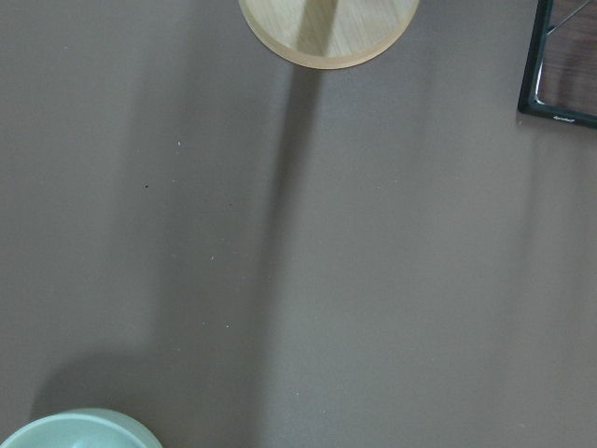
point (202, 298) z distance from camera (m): 0.345
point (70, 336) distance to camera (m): 0.347
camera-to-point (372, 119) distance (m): 0.347
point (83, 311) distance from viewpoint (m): 0.347
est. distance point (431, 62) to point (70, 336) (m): 0.365
